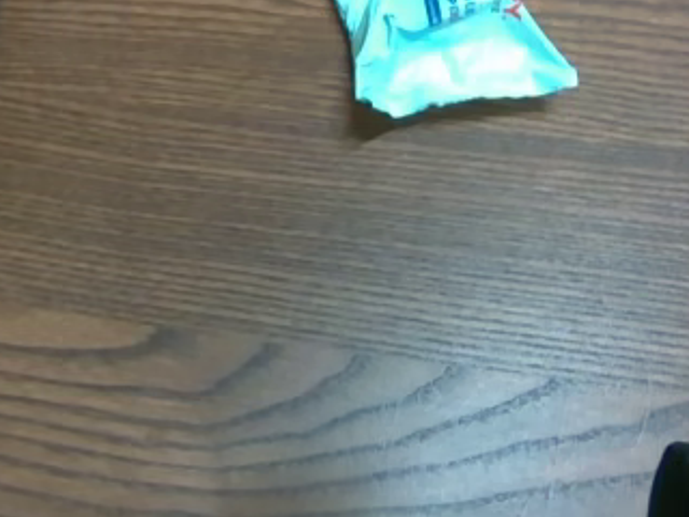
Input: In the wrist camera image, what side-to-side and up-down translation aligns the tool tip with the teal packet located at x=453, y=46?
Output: Right: 65 mm / up: 23 mm
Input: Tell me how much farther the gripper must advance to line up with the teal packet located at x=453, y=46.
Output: 184 mm
